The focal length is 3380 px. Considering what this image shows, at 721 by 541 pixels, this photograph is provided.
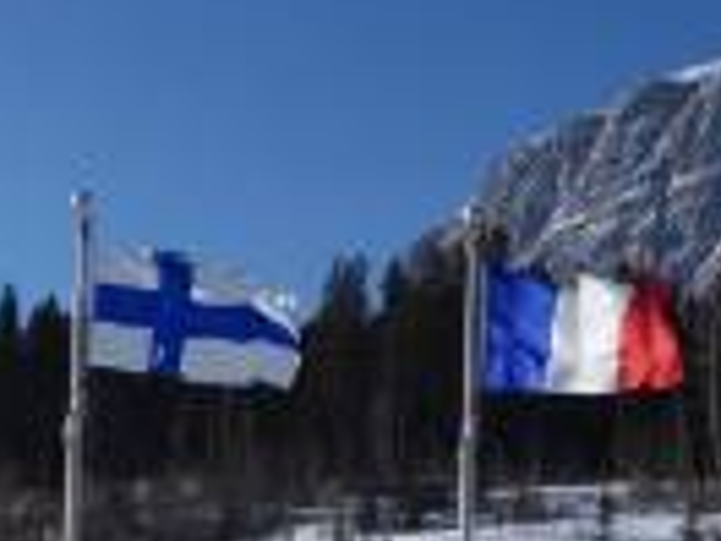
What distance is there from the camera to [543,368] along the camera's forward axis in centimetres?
3313

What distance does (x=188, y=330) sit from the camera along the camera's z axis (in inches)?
1292

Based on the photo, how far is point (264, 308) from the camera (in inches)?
1298

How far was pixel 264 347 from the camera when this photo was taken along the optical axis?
108 feet

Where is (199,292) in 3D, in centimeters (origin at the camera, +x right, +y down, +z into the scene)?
(-154, 21, 3278)

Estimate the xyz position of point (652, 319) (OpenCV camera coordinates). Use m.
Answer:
(2.83, 0.47, 32.66)

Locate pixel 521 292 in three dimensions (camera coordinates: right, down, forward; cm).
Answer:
(158, 21, 3326)

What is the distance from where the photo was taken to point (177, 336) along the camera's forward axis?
32.8 meters

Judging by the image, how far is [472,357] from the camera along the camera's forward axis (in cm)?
3307

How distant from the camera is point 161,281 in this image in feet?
107

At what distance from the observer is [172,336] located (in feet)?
108

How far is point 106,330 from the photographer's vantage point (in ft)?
107
